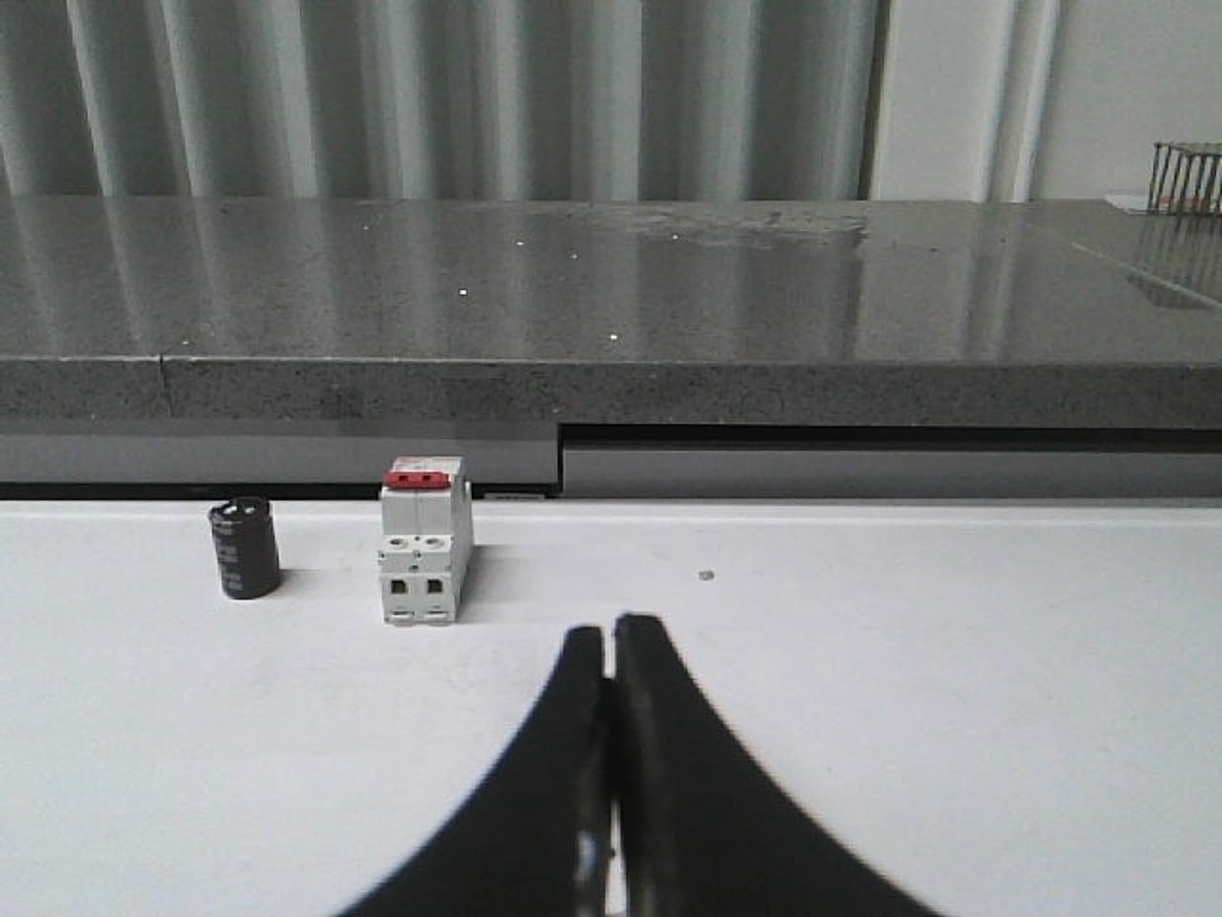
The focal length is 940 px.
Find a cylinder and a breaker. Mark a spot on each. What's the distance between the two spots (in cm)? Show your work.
Cylinder: pixel (245, 547), depth ≈ 48.1 cm
Breaker: pixel (422, 539), depth ≈ 46.3 cm
Difference across the image ≈ 9.3 cm
Depth difference = 48.1 - 46.3 = 1.8 cm
Straight-line distance = √(difference across the image² + depth difference²) = √(9.3² + 1.8²) = 9.5 cm
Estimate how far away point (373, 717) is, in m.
0.41
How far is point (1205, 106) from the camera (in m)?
1.02
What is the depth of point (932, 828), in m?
0.35
